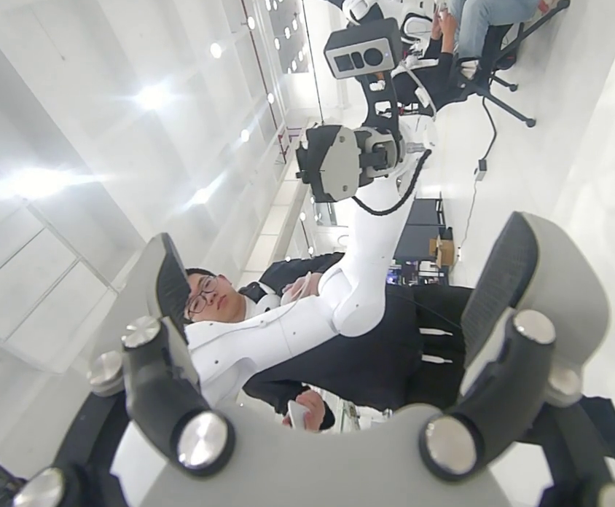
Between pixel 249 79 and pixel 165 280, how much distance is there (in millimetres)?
5844

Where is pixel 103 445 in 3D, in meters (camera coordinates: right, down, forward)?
(-0.042, 0.039, 0.078)

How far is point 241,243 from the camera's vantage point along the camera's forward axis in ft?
17.136

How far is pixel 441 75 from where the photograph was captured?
5.984ft

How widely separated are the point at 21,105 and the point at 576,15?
3.853 metres

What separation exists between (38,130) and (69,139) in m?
0.206

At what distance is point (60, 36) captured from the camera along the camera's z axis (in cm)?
270.4

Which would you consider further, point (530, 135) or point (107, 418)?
point (530, 135)

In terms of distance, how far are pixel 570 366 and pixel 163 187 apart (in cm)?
417.6

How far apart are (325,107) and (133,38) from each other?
3531 millimetres

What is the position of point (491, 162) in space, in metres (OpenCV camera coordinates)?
(1.670, -0.831, 2.726)

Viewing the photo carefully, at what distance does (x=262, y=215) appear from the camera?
5734 millimetres

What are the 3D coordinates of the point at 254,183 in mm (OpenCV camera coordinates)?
(-859, -1225, 5422)

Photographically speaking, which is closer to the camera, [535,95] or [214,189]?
[535,95]

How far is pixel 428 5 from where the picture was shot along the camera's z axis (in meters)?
2.370

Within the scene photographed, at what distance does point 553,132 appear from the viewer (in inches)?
66.16

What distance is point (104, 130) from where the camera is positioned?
311.8 cm

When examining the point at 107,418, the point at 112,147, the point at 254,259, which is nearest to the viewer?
the point at 107,418

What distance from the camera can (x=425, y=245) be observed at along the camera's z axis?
170.88 inches

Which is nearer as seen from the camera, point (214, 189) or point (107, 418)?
point (107, 418)

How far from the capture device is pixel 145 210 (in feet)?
11.863

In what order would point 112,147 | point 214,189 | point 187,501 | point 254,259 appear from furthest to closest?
1. point 254,259
2. point 214,189
3. point 112,147
4. point 187,501

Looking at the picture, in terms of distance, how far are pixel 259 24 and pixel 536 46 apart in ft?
15.334
